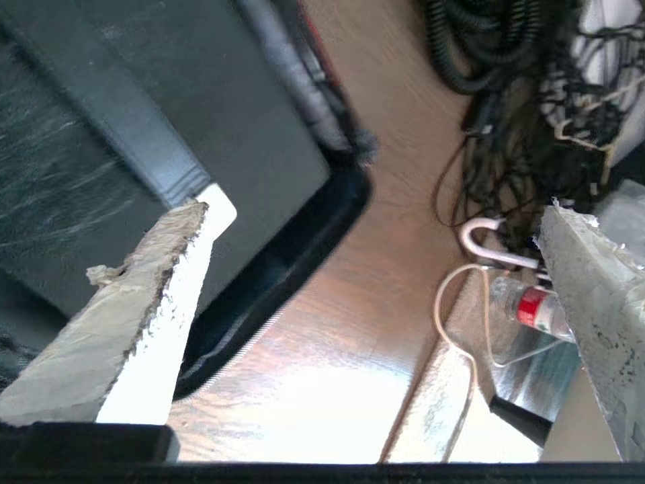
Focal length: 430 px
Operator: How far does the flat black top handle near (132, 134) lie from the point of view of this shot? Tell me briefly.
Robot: About 19.3 centimetres.
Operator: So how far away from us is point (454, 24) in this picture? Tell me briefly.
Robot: Looks like 49.8 centimetres.
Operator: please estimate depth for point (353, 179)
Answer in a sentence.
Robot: I'd estimate 28.3 centimetres.
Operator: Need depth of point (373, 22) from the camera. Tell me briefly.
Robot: Estimated at 45.4 centimetres.
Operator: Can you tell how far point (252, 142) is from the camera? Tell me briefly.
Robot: Somewhere near 24.1 centimetres.
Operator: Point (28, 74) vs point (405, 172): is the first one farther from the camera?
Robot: No
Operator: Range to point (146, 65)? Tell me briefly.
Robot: 19.8 centimetres from the camera.
